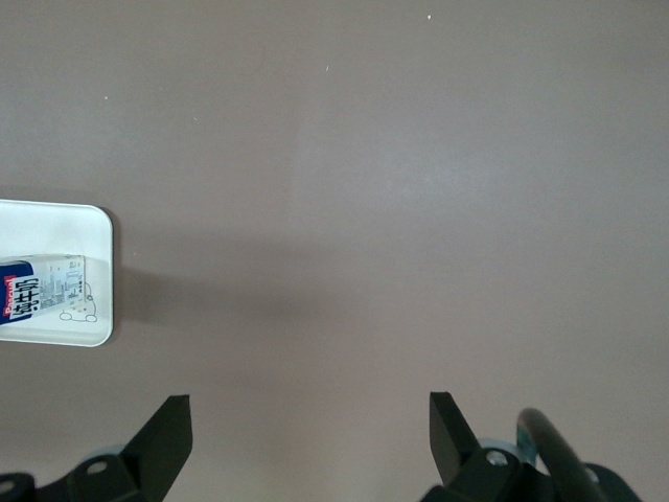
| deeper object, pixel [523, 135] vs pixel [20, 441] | pixel [20, 441] |
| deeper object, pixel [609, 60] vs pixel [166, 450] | pixel [609, 60] |
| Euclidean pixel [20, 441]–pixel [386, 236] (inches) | 27.1 |
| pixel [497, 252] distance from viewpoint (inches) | 23.5 |
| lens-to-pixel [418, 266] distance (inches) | 23.8 |
